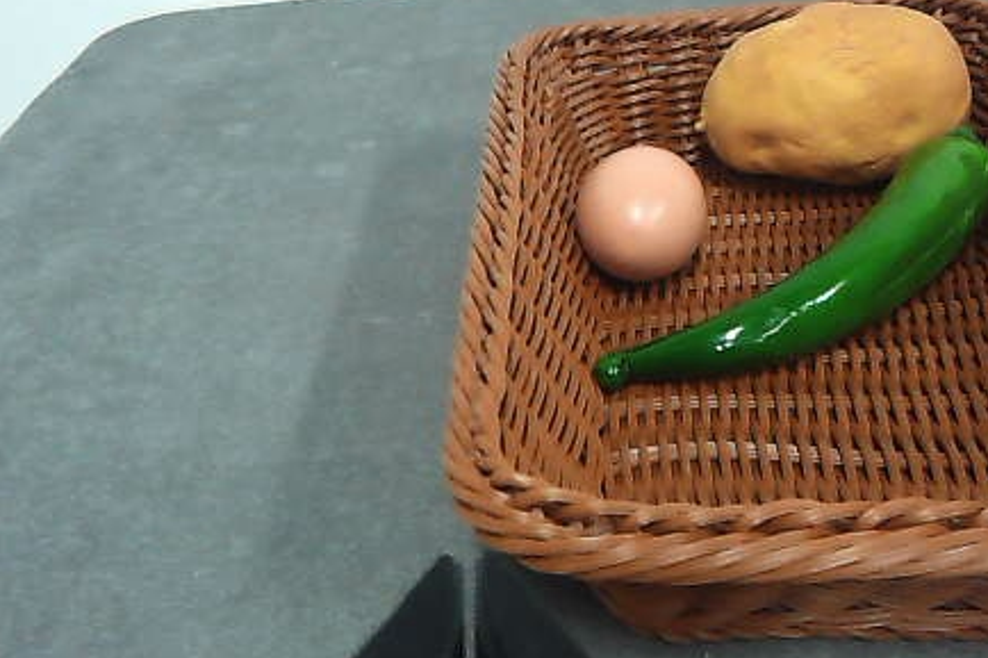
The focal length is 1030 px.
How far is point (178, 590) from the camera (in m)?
0.279
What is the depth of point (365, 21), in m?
0.670
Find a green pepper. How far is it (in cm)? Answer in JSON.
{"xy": [813, 288], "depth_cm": 30.4}
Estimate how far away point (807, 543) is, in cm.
19.3
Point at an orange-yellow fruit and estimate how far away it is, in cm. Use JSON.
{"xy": [838, 87], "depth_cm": 35.6}
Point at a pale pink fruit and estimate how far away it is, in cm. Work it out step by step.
Location: (645, 210)
Edges: (641, 146), (641, 281)
Size in pixels = 281 − 146 = 135 px
Real size ≈ 4.6 cm
Depth = focal length × real size ÷ size in pixels = 1030 × 4.6 ÷ 135 = 35.1 cm
